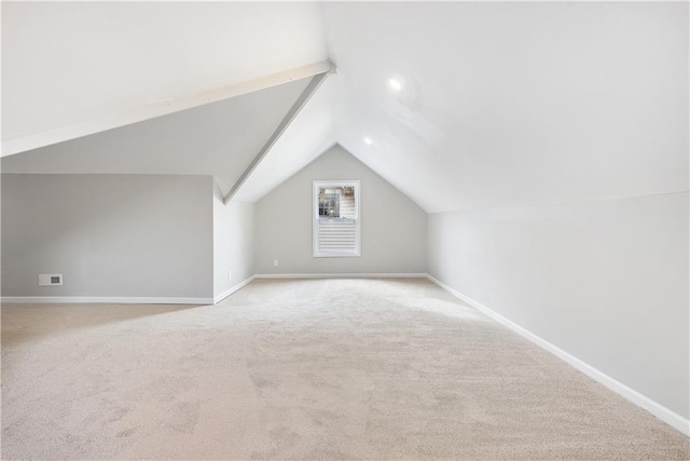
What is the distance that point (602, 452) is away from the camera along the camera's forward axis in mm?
1487

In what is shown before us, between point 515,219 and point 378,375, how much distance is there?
1999mm

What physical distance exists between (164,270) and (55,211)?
1.57m

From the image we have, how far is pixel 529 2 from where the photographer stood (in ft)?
4.48

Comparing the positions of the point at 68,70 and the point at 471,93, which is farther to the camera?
the point at 471,93

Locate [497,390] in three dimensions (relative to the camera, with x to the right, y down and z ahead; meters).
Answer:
(0.95, 0.99, 2.04)

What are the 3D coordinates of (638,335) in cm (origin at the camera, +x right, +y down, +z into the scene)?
(168, 60, 188)

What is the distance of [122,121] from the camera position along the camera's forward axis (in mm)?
2125

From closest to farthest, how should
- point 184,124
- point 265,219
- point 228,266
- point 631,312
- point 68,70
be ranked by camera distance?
point 68,70
point 631,312
point 184,124
point 228,266
point 265,219

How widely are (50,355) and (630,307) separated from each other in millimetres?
4079

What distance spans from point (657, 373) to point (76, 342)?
4168 millimetres

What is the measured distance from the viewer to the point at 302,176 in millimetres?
6352

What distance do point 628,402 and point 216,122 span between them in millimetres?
3804

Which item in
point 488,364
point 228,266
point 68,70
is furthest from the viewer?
point 228,266

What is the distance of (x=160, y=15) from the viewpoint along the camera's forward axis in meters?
1.55

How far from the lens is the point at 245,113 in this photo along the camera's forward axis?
3.29m

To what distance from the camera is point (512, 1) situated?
141 cm

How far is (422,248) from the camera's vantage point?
6.37 meters

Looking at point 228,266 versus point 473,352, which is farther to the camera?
point 228,266

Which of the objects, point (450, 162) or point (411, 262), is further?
point (411, 262)

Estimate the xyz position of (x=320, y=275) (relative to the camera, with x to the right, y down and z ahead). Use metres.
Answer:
(-0.47, 0.88, 6.38)

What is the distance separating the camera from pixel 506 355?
8.45ft

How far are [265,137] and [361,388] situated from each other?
2.95 metres
